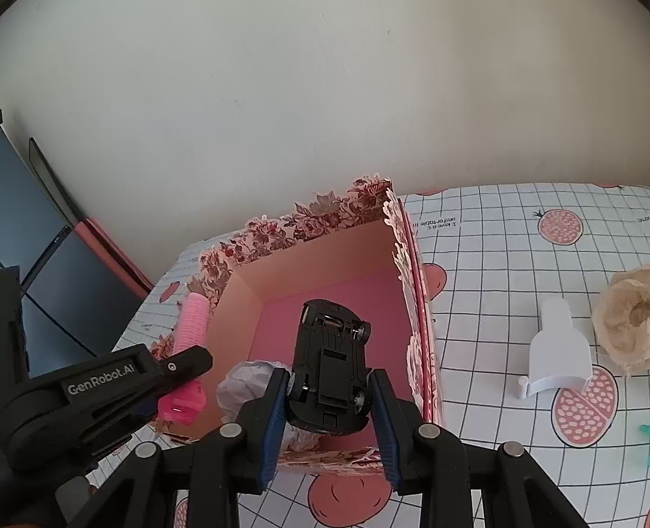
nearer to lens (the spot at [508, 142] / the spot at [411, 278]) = The spot at [411, 278].
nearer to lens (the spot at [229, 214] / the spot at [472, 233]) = The spot at [472, 233].
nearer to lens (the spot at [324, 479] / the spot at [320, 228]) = The spot at [324, 479].
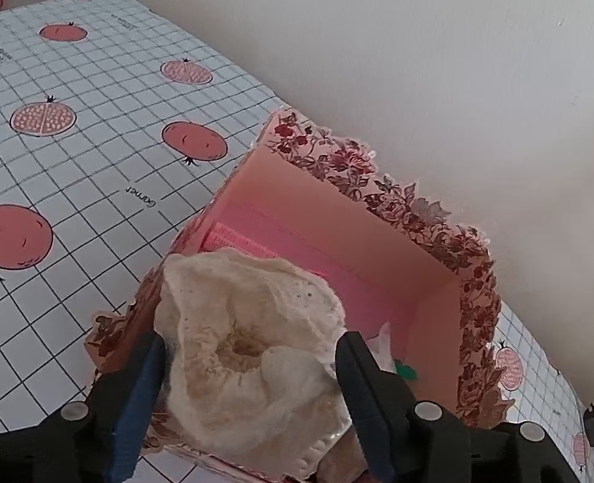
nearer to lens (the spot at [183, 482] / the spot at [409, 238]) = The spot at [183, 482].
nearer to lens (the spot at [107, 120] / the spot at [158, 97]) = The spot at [107, 120].
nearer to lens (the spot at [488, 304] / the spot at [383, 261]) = The spot at [488, 304].
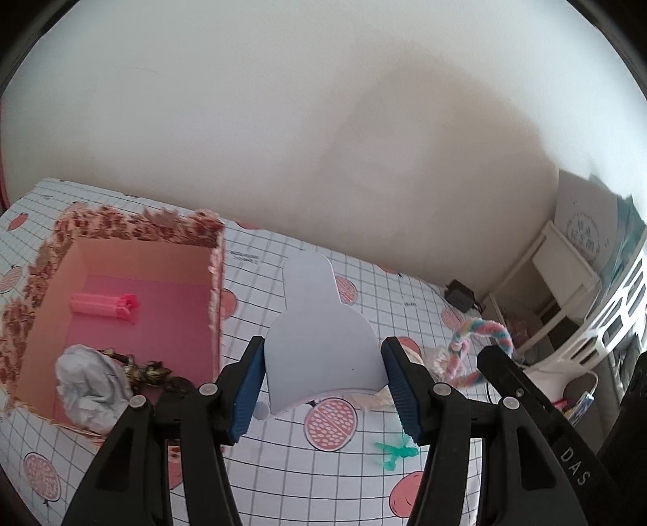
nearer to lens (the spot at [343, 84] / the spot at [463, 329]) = The spot at [463, 329].
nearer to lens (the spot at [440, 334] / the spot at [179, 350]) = The spot at [179, 350].
